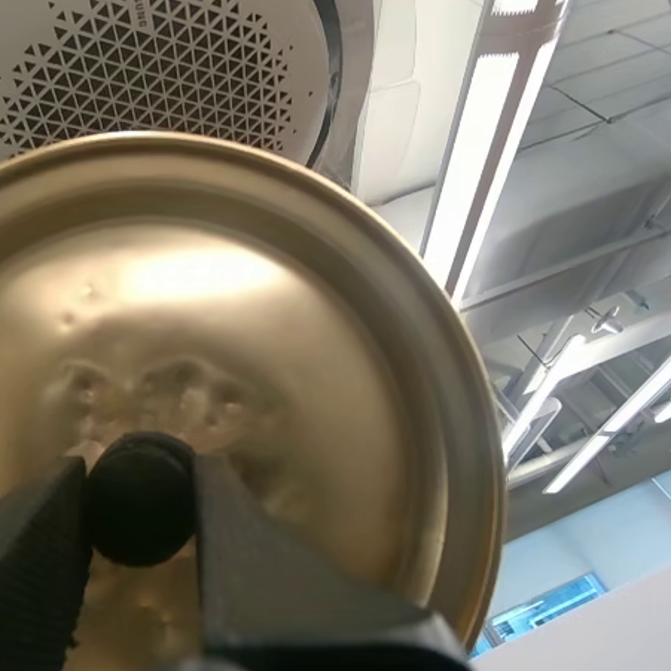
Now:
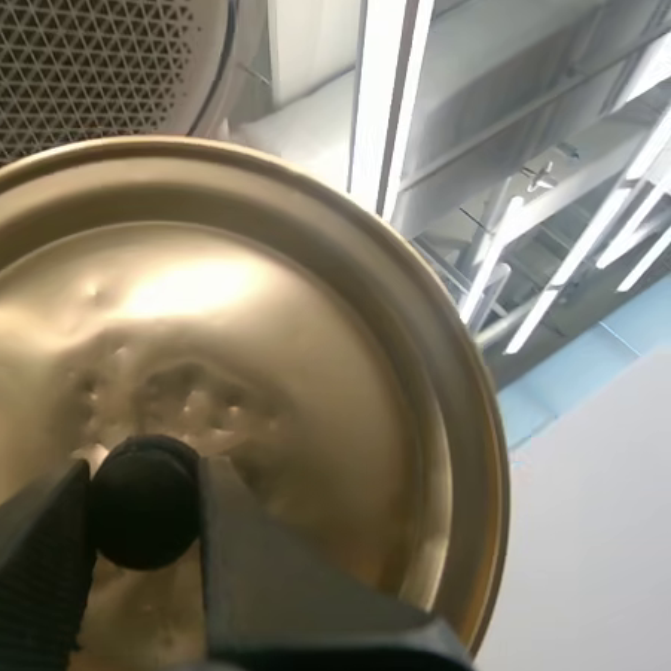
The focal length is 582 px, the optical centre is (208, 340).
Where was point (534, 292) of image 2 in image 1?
[584, 434]
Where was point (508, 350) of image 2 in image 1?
[548, 489]
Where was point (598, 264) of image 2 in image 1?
[657, 418]
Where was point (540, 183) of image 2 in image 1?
[604, 326]
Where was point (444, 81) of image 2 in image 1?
[518, 213]
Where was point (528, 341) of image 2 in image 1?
[571, 483]
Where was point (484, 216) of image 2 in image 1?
[541, 348]
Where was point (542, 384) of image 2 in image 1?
[581, 533]
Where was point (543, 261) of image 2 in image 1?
[598, 404]
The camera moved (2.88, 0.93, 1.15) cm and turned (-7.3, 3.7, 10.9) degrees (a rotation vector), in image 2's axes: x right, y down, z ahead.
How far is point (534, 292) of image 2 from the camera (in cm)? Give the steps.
In image 1: (584, 434)
Lens distortion: small
With the camera's turn undone = (584, 434) rotated by (7.3, -3.7, -10.9) degrees = (535, 291)
Parallax in x = 535 - 534 = 1 px, too small to triangulate
Depth: about 512.3 cm
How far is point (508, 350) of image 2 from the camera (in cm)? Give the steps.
In image 1: (548, 489)
Lens distortion: small
With the camera's turn undone = (548, 489) rotated by (7.3, -3.7, -10.9) degrees = (508, 349)
Parallax in y = 349 - 350 = -1 px, too small to triangulate
Depth: about 539.0 cm
